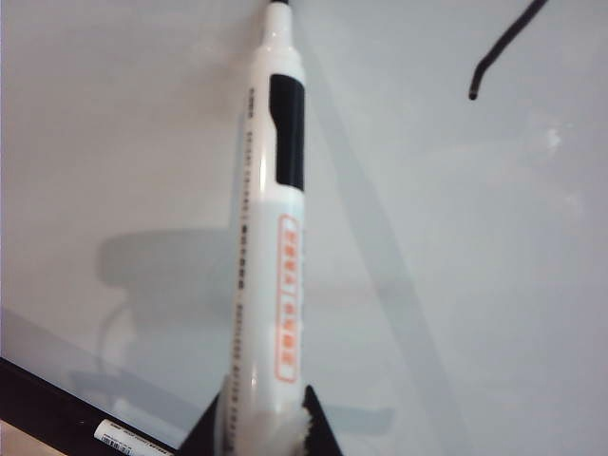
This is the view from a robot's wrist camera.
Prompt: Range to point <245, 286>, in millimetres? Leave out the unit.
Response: 92

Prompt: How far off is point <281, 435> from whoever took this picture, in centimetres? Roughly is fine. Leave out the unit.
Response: 8

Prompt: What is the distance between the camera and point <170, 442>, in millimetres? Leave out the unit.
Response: 321

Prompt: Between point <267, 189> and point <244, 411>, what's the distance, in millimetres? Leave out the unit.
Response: 47

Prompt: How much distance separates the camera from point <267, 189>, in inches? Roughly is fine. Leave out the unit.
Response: 4

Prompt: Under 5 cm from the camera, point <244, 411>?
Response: no

